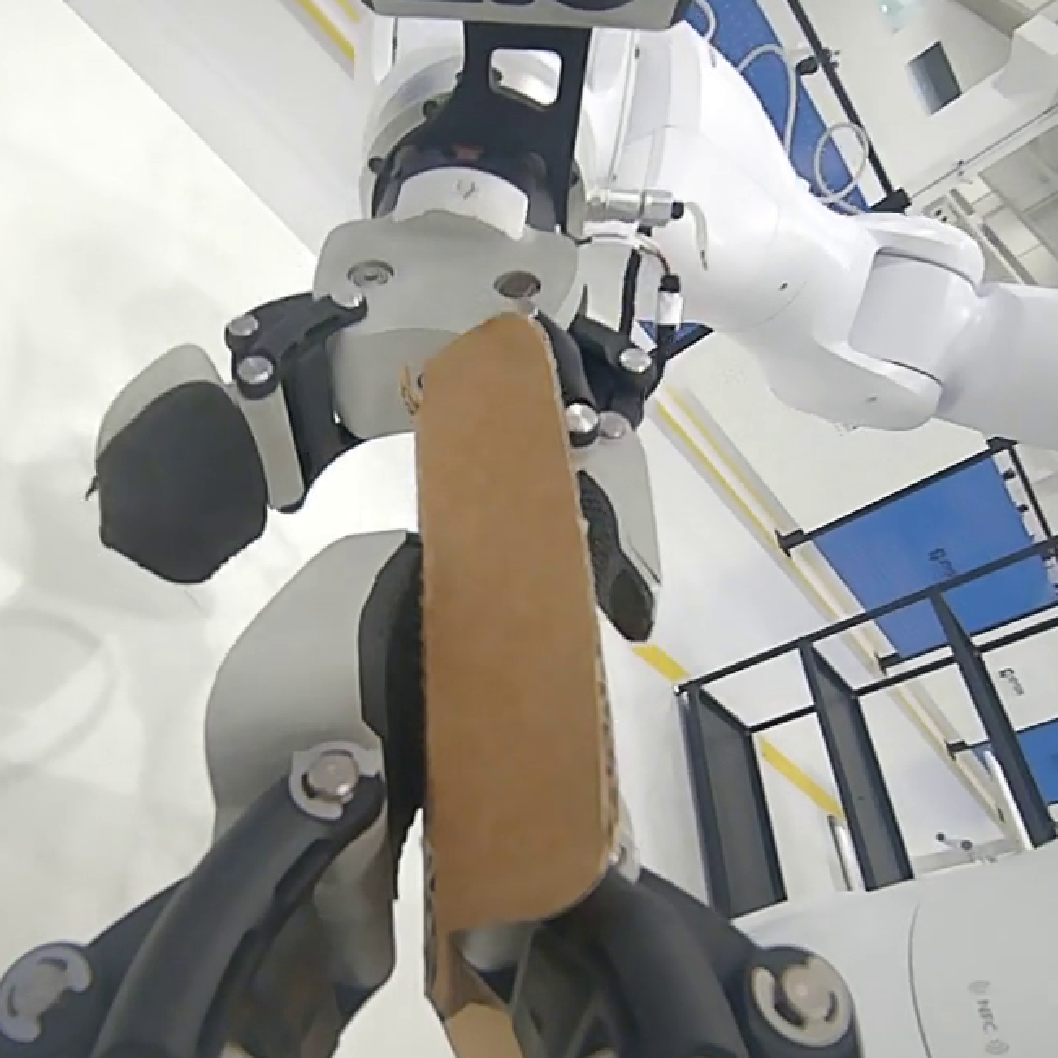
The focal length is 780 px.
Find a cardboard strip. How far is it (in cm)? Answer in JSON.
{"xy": [504, 641], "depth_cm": 9.8}
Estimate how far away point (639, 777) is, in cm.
201.4
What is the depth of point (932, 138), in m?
4.687
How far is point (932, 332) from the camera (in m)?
0.394
